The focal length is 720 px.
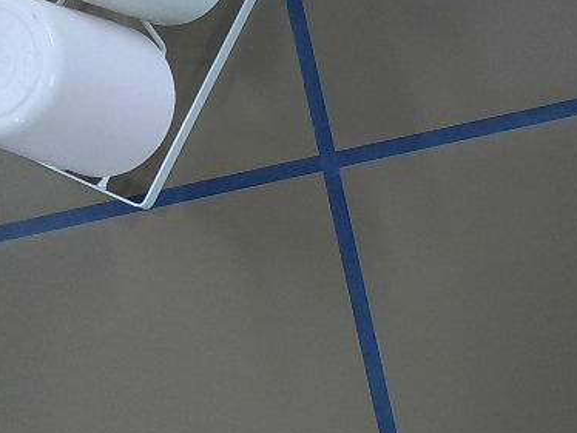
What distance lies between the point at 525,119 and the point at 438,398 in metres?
0.173

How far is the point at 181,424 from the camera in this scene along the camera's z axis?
0.425 meters

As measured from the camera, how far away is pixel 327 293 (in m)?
0.422

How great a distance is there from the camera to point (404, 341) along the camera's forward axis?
1.359 feet

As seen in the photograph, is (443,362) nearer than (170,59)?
Yes

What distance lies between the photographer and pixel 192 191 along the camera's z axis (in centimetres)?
43.7

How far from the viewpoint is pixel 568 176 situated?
41.1cm

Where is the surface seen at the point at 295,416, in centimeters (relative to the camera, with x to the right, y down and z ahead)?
(0.4, 11.6, 41.8)

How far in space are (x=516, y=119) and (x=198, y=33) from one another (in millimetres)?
199

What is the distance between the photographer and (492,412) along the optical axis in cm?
40.5

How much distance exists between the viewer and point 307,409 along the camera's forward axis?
41.8 cm

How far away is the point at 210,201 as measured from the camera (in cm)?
43.5

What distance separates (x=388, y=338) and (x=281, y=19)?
203mm

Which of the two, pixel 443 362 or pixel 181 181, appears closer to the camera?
pixel 443 362

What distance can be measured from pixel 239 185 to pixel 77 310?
12.0 cm

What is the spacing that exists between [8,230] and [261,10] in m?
0.201

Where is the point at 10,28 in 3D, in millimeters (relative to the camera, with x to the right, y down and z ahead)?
(-104, -71, 281)

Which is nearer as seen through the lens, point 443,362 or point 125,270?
point 443,362

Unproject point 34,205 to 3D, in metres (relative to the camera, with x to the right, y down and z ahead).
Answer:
(-0.150, -0.007, 0.447)

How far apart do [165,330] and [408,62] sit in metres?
0.215

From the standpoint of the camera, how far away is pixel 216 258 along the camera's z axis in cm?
43.2
